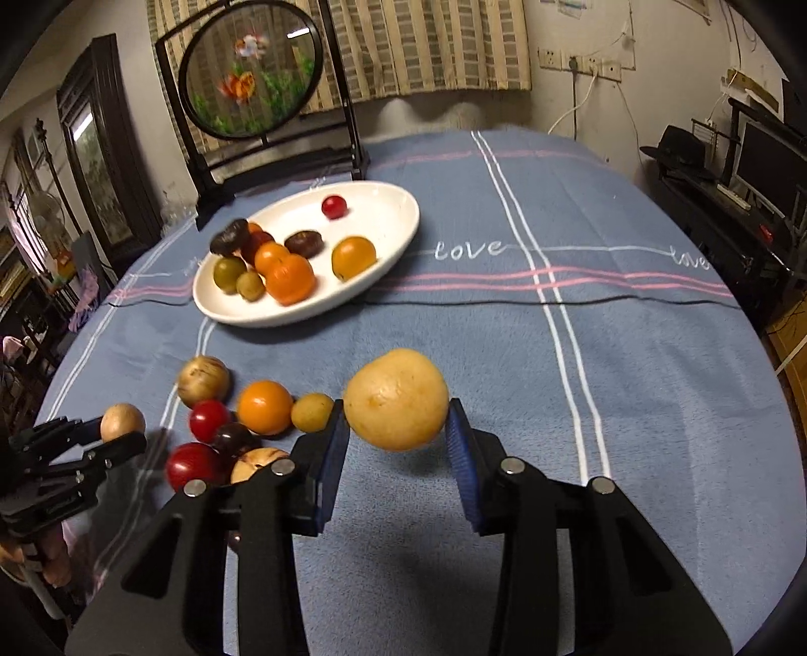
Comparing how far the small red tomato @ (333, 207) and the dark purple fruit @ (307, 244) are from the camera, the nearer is the dark purple fruit.
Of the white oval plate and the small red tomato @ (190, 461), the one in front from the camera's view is the small red tomato.
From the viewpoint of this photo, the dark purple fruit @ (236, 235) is 27.1 cm away.
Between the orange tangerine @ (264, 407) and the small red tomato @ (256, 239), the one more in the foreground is the orange tangerine.
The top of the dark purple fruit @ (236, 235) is 6.4 cm above the table.
